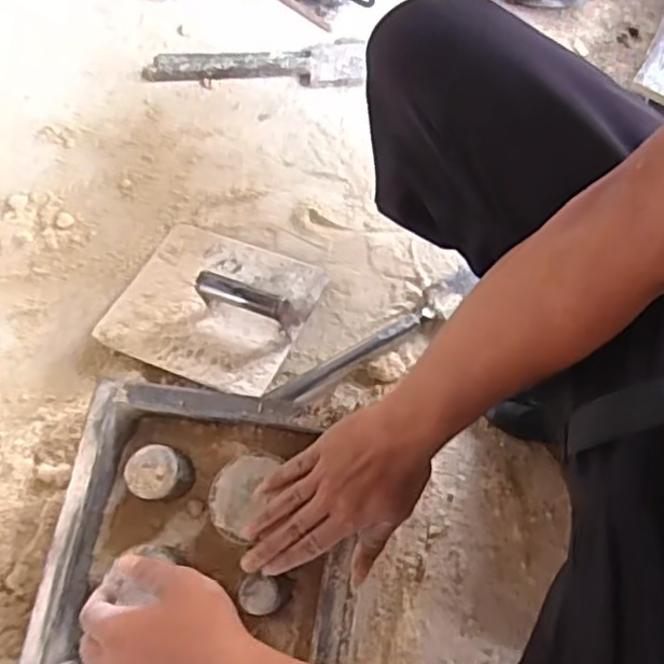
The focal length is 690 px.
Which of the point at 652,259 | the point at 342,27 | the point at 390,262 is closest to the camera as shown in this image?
the point at 652,259

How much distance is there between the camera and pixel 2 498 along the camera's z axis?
710mm

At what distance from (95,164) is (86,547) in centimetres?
45.8

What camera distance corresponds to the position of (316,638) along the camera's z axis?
22.41 inches

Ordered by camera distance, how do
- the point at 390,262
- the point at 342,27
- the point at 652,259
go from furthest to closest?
the point at 342,27 → the point at 390,262 → the point at 652,259

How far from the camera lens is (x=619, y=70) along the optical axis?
819mm

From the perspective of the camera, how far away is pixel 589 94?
0.406 meters

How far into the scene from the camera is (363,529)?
21.73 inches

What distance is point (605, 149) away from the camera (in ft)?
1.278

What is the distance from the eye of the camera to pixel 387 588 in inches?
26.78

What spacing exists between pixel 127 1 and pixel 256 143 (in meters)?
0.272

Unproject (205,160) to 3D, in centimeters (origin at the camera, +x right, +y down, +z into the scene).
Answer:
(-14.2, -20.9, 85.7)

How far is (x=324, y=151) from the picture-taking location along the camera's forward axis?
0.848 m

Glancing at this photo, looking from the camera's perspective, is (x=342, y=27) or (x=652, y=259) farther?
(x=342, y=27)

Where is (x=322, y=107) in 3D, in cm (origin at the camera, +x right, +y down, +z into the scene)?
(-0.5, -28.2, 85.9)

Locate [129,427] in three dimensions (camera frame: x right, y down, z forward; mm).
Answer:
(-172, 83, 671)

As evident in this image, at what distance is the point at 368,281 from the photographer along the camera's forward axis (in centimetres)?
79.0

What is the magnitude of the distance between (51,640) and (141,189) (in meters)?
0.482

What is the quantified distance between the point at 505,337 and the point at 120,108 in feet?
2.199

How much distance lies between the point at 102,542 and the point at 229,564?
110mm

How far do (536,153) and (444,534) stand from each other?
418mm
